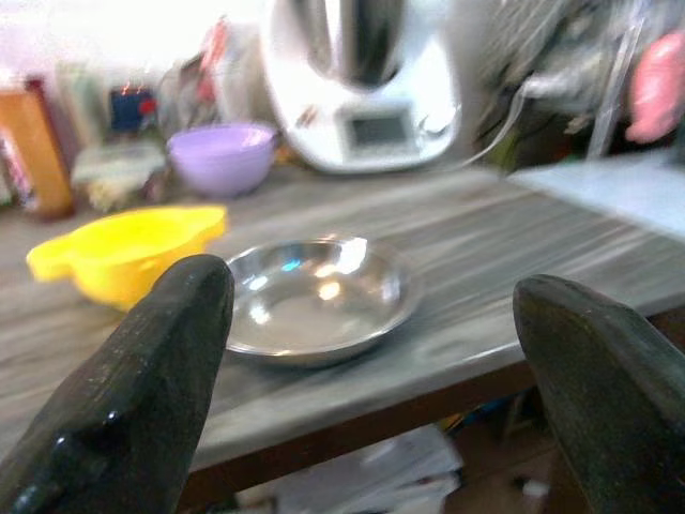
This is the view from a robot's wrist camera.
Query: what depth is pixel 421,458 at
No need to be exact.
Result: It's roughly 29 inches from the lens.
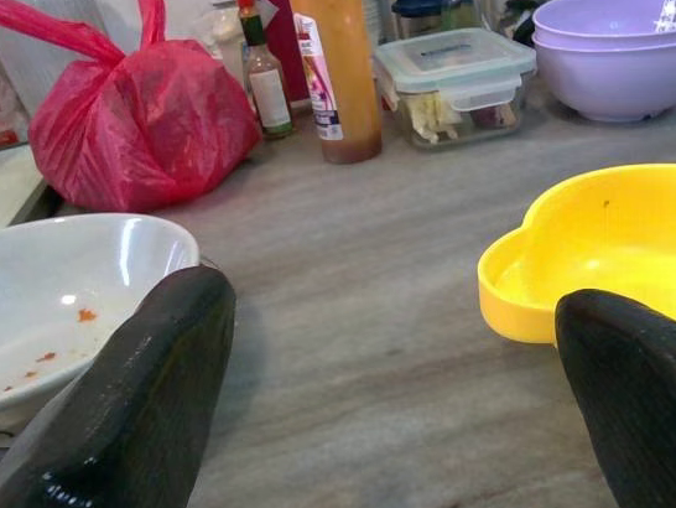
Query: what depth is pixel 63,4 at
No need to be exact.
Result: It's roughly 22 inches from the lens.
